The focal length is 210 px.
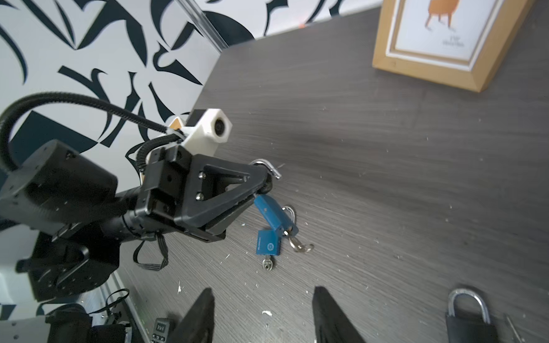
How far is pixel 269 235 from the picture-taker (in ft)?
1.034

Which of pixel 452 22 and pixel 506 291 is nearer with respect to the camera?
pixel 506 291

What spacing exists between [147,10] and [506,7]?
75.5 centimetres

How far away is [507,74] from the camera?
253mm

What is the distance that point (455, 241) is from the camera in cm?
21.6

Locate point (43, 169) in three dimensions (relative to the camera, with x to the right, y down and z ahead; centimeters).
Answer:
(-18.4, -0.2, 15.7)

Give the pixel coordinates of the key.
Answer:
[298,245]

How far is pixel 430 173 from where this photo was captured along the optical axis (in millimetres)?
252

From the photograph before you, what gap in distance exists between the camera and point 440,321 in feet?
0.651

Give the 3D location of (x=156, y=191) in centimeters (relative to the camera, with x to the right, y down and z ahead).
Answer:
(-10.1, 1.6, 17.3)

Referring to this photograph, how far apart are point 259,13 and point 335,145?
0.474 m

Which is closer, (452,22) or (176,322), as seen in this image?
(452,22)

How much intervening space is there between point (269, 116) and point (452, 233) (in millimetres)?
346

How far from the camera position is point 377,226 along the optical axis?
25.7 cm

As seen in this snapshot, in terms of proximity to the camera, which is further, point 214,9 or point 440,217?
point 214,9

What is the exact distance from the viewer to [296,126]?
39.6 centimetres

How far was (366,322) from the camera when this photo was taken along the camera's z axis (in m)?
0.224

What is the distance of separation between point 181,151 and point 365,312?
9.81 inches
